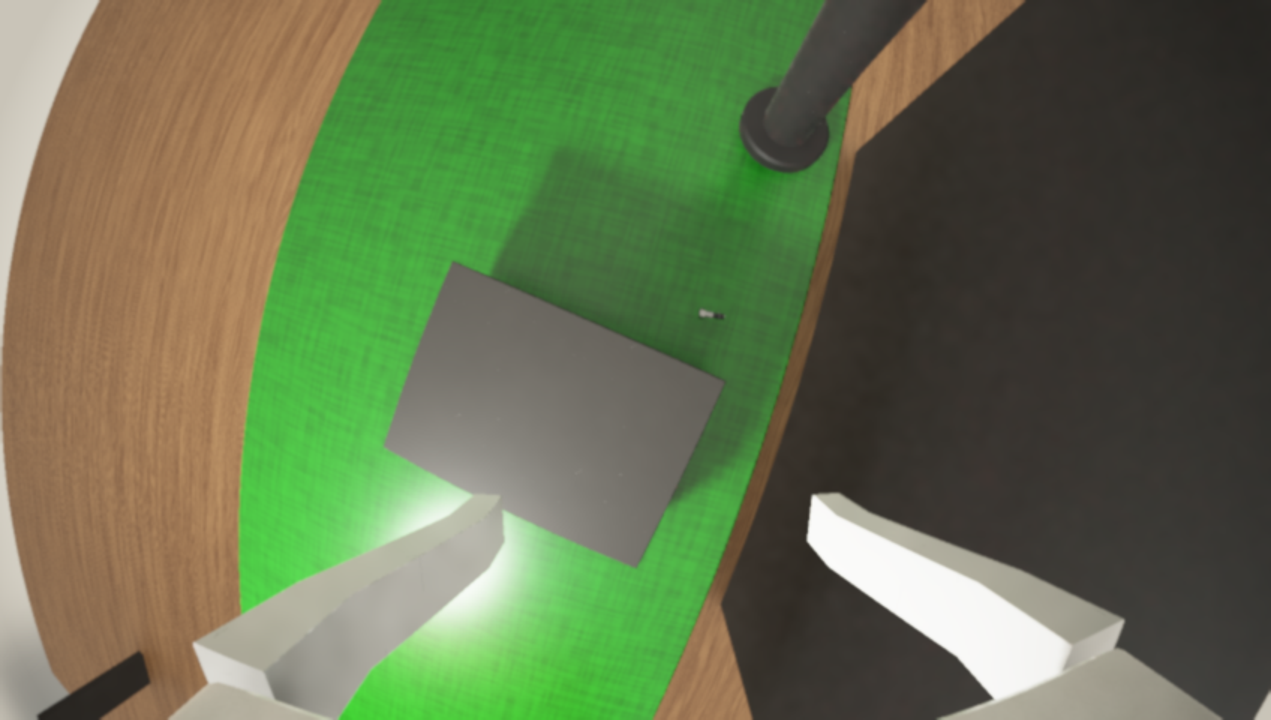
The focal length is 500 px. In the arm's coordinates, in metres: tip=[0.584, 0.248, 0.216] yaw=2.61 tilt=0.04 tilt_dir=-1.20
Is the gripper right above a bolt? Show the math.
Bolt: at (709, 314)
Spot straight below the gripper: (651, 421)
Offset right in the image ≈ 0.054 m
Offset up in the image ≈ 0.084 m
Image right, in the arm's axes = (cos(yaw), sin(yaw)) = (cos(2.61), sin(2.61)) = (-0.862, 0.507)
Image up, in the arm's axes = (-sin(yaw), cos(yaw)) = (-0.507, -0.862)
Move = offset right × image right + offset up × image up = 0.054 × (-0.862, 0.507) + 0.084 × (-0.507, -0.862) = (-0.089, -0.045) m
Goal = tip + move = (0.584, 0.248) + (-0.089, -0.045) = (0.495, 0.203) m
Length of the move = √((-0.089)² + (-0.045)²) = 0.100 m
Lined up (within 0.02 m)? 0.100 ≥ 0.02, so no
